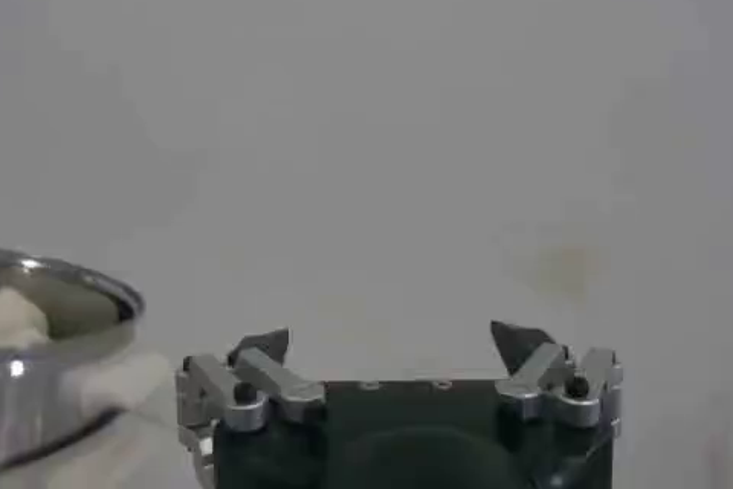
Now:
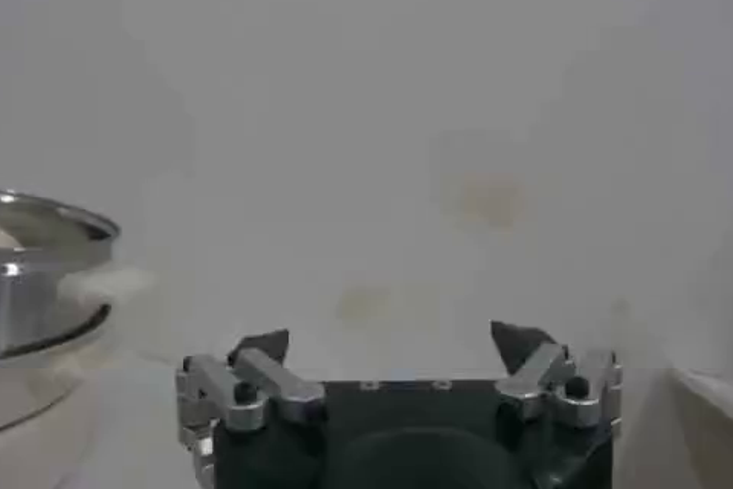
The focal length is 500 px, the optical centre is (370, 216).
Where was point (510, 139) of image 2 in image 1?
[582, 195]
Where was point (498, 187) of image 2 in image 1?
[569, 249]
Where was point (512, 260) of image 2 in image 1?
[586, 333]
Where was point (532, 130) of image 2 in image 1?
[607, 185]
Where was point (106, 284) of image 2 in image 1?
[116, 381]
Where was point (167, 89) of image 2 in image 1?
[208, 143]
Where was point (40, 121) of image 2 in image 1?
[82, 177]
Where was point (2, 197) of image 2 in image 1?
[27, 263]
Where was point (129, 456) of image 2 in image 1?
out of view
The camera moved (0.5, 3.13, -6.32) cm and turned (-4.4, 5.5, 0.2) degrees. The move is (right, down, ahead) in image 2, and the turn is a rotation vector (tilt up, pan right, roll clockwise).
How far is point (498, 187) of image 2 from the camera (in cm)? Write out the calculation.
In image 1: (569, 249)
Lens distortion: small
With the camera's turn undone = (569, 249) rotated by (4.4, -5.5, -0.2) degrees = (515, 209)
Parallax in y = 209 - 187 = 22 px
Pixels from centre = 209 - 216 = -7 px
Depth = (focal length * move down - pixels from centre * move ahead) / parallax = (500 * 3.13 - (-7) * (-6.32)) / 22 = (1565 - 44.24) / 22 = 1520.76 / 22 = 69.1 cm
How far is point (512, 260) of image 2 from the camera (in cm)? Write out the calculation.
In image 1: (586, 333)
Lens distortion: small
With the camera's turn undone = (586, 333) rotated by (4.4, -5.5, -0.2) degrees = (529, 289)
Parallax in y = 289 - 260 = 29 px
Pixels from centre = 289 - 216 = 73 px
Depth = (focal length * move down - pixels from centre * move ahead) / parallax = (500 * 3.13 - 73 * (-6.32)) / 29 = (1565 - (-461.36)) / 29 = 2026.36 / 29 = 69.9 cm
